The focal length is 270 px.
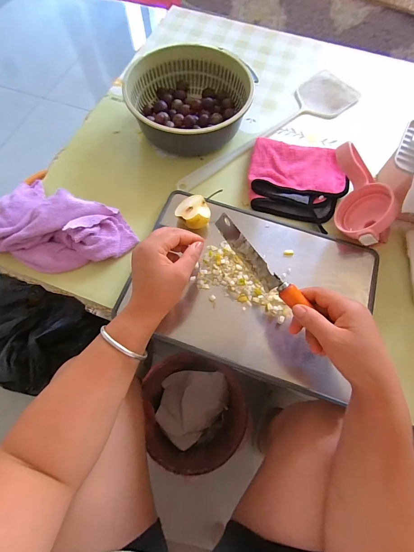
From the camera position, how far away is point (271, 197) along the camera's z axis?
0.468 m

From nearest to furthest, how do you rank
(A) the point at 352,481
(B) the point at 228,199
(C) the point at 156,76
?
(A) the point at 352,481 < (B) the point at 228,199 < (C) the point at 156,76

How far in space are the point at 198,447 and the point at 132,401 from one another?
0.303 meters

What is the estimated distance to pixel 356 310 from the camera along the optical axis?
0.282 metres

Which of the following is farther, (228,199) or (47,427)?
(228,199)

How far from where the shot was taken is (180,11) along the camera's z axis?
685 millimetres

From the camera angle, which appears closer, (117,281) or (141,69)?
(117,281)

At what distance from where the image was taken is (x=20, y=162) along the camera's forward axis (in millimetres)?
1252

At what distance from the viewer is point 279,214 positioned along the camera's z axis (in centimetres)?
46.2

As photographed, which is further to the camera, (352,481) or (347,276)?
(347,276)

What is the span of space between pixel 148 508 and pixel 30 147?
1.486m

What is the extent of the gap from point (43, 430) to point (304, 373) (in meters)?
0.342

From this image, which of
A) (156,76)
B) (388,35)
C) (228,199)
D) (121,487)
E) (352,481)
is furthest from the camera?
(388,35)

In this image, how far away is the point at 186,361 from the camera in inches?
23.88

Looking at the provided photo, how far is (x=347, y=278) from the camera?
16.65 inches

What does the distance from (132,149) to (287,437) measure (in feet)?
1.830

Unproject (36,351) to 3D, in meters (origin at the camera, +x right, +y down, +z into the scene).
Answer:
(-0.407, 0.181, 0.652)

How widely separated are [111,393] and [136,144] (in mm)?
442

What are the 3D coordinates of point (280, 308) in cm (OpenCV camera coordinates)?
(10.4, 4.6, 38.6)

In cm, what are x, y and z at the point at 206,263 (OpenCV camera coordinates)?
(0.0, -2.0, 41.6)

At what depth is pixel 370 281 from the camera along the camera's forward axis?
41.1cm

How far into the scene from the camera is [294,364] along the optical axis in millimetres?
421

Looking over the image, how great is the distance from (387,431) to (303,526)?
170 mm
